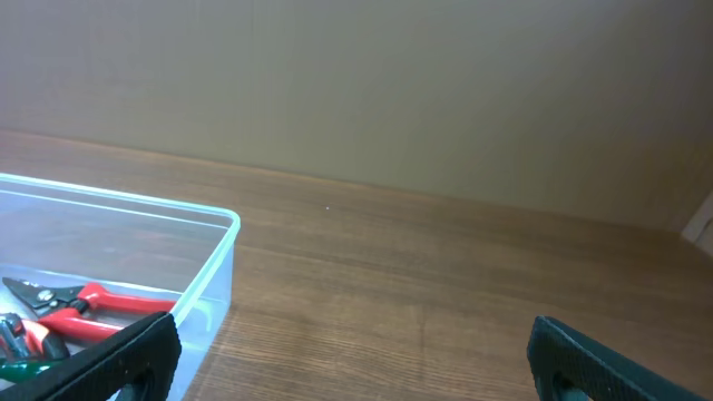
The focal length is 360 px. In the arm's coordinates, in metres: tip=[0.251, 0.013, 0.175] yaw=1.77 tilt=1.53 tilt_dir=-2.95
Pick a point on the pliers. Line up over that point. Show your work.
Pliers: at (58, 305)
Where the gripper would land: below the image
Offset right in the image ≈ -0.232 m
Offset up in the image ≈ 0.161 m
Image right, in the arm's axes = (cos(yaw), sin(yaw)) = (cos(1.77), sin(1.77)) = (-0.198, 0.980)
Image up, in the arm's axes = (-sin(yaw), cos(yaw)) = (-0.980, -0.198)
Move = offset right · image right + offset up · image up = -0.232 · (-0.198, 0.980) + 0.161 · (-0.980, -0.198) = (-0.112, -0.259) m
Goal = tip + move = (0.251, 0.013) + (-0.112, -0.259) = (0.139, -0.246) m
Distance to move = √((-0.112)² + (-0.259)²) = 0.282 m
Lined up to begin with (within 0.02 m)? 0.282 ≥ 0.02, so no
